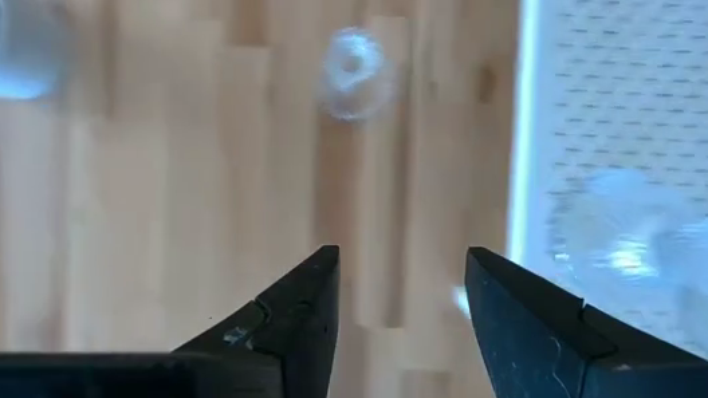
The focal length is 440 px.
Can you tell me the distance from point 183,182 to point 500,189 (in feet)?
0.94

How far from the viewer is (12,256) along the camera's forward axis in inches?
15.73

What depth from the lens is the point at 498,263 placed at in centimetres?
9.2

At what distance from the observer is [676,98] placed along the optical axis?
0.23 metres

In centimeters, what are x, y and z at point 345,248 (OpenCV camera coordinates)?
(-0.8, 4.5, 39.4)

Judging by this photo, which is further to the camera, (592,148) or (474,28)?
(474,28)

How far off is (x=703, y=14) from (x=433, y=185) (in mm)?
219

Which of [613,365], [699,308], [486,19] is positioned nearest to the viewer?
[613,365]

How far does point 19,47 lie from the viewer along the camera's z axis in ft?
1.10

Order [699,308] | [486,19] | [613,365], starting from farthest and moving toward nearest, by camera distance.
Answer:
[486,19]
[699,308]
[613,365]

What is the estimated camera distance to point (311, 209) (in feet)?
1.29

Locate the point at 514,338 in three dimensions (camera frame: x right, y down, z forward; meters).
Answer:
(0.029, 0.025, 0.078)

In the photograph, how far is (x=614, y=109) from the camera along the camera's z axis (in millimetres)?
232

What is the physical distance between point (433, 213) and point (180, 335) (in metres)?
0.26

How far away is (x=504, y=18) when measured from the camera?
1.254 feet

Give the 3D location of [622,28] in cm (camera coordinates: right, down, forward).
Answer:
(14.6, -9.2, 23.0)

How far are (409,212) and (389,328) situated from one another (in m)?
0.11

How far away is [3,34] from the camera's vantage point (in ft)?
1.04

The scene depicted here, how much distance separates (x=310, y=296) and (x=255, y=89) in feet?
1.12

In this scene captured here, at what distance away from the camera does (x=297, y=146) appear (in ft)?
1.28

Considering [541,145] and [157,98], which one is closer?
[541,145]

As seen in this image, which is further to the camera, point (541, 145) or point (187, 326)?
point (187, 326)

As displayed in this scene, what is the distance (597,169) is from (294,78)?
25.9 centimetres
